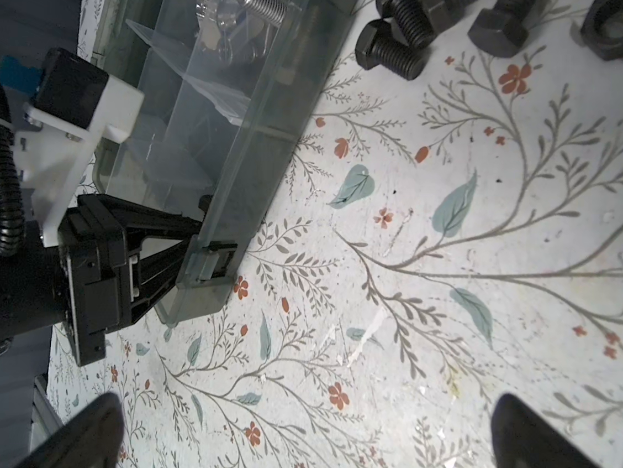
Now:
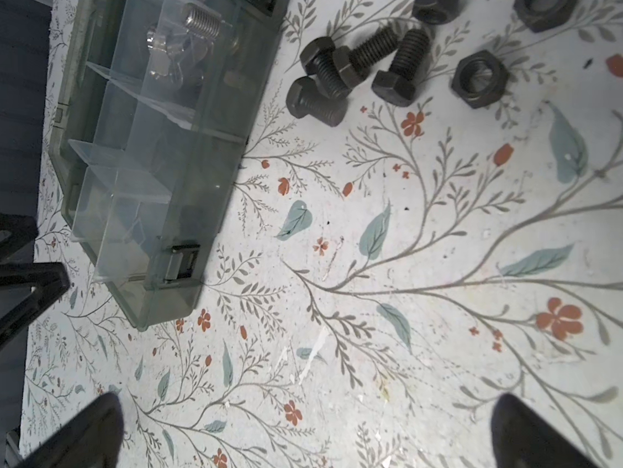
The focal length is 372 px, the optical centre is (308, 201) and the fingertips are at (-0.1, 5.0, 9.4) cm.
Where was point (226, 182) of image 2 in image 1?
[277, 168]
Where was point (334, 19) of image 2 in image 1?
out of view
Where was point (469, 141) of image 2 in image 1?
[594, 102]
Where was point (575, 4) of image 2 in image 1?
out of view
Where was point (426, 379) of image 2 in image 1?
[509, 379]
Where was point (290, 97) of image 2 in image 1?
[361, 44]
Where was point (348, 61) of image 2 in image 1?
out of view
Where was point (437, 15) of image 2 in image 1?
out of view
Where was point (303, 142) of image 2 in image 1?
[369, 98]
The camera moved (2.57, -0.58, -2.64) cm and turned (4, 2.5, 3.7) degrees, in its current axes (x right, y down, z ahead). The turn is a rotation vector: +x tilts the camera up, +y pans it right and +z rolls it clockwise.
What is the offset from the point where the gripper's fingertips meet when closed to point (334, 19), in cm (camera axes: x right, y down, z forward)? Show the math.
Same point in image 1: out of view, so can't triangulate
Depth ~ 23.7 cm
Right of the camera ~ 1.7 cm
Down from the camera ~ -10.9 cm
From the fingertips = (right, down, depth) - fingertips = (1.7, -10.9, 23.7) - (-0.1, 5.0, 9.4) = (1.8, -15.9, 14.3) cm
Between the fingers? no
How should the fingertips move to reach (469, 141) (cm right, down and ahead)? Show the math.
Same point in image 1: (594, 102)
Lens distortion: small
Without the rotation = (594, 102) rotated by (-4, -2.5, -3.7) degrees = (559, 115)
Shift in x = 559 - 469 = 90 px
Pixels from centre = 559 - 308 = 251 px
Depth = (focal length * move right - pixels from centre * move ahead) / shift = (372 * 2.57 - 251 * (-2.64)) / 90 = (956.04 - (-662.64)) / 90 = 1618.68 / 90 = 18.0 cm
Right of the camera ~ 7.8 cm
Down from the camera ~ -2.7 cm
From the fingertips = (right, down, depth) - fingertips = (7.8, -2.7, 18.0) - (-0.1, 5.0, 9.4) = (7.9, -7.7, 8.6) cm
Between the fingers? no
